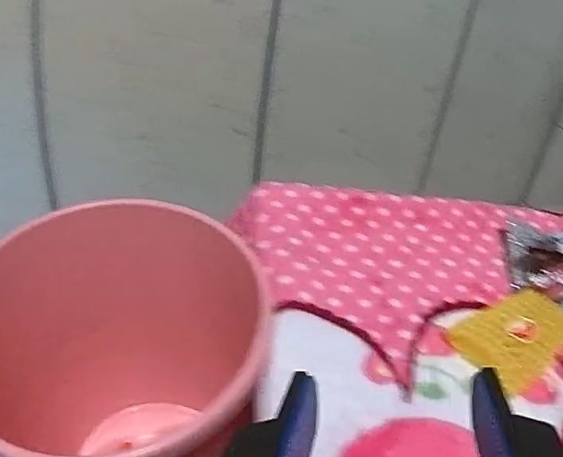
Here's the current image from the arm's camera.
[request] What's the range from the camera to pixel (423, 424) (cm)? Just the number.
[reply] 24.1
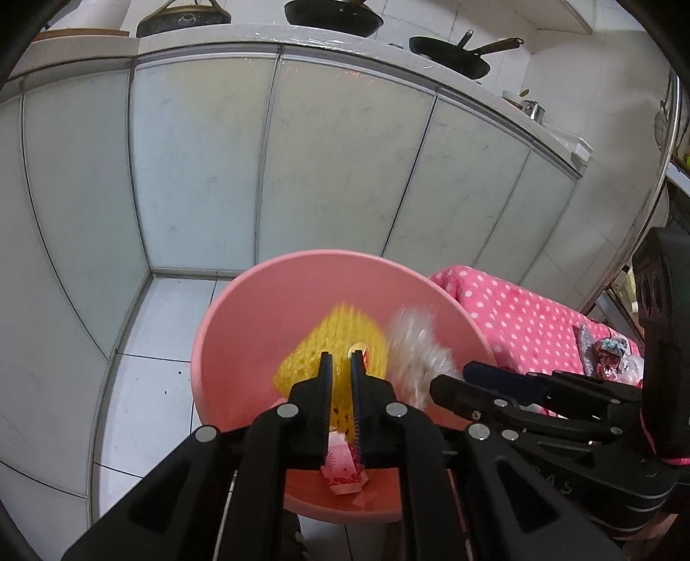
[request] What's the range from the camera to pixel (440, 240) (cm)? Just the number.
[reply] 84.3
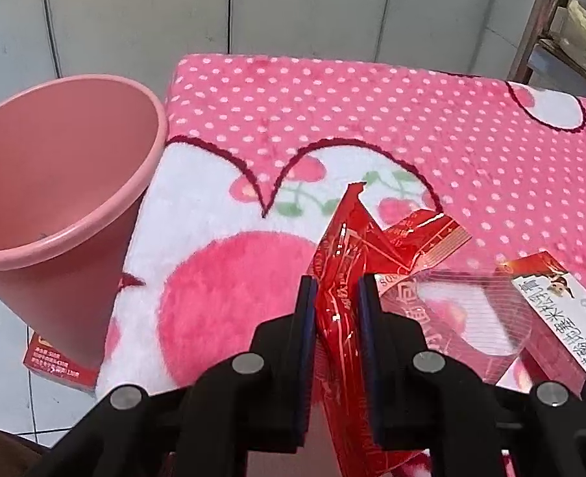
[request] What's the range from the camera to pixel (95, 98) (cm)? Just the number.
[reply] 33.9
